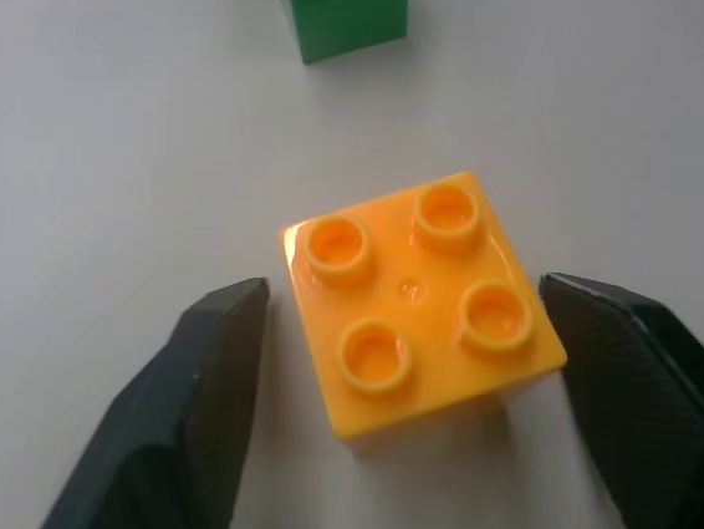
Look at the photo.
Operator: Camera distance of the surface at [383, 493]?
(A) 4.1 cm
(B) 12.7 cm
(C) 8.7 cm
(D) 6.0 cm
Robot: C
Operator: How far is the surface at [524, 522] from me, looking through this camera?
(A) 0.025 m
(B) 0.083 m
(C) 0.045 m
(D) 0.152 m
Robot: B
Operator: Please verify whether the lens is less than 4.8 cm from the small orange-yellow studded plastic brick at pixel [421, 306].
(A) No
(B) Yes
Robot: A
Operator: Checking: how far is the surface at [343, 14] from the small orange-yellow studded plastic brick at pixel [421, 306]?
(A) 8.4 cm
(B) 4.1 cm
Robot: A
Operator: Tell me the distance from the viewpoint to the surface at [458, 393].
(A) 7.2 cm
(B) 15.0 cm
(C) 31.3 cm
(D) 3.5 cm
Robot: A
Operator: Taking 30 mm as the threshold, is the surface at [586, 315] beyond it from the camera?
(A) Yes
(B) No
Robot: A
